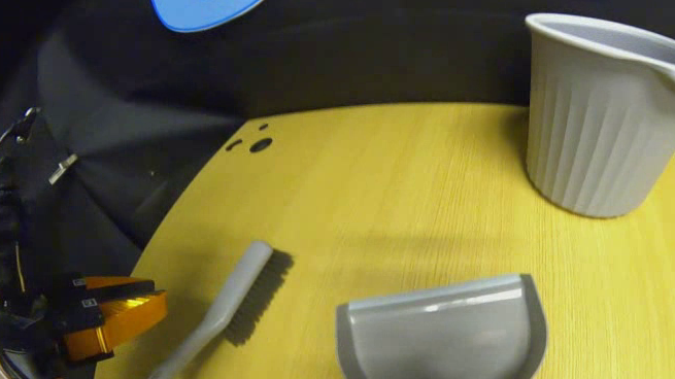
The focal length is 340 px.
Operator: What's the depth of the spot at column 396, row 41 in this frame?
Robot: 49.9 centimetres
Operator: From where the camera stands, is the spot at column 545, row 224 or the spot at column 577, row 352 closer?
Robot: The spot at column 577, row 352
Operator: Estimate how far from the lens the spot at column 465, row 65 is.
Robot: 49.1 centimetres
Operator: Does the spot at column 552, row 220 or the spot at column 606, row 317 sit farther from the camera?
Robot: The spot at column 552, row 220
Operator: What distance is the spot at column 214, row 313 from the camera at?
Robot: 32.3 centimetres
Operator: how far apart the spot at column 214, row 313 and the spot at column 552, row 220
Robot: 40.8 centimetres
Operator: Let me check the distance from the spot at column 577, row 352 to the spot at column 396, row 41.
Robot: 55.4 centimetres
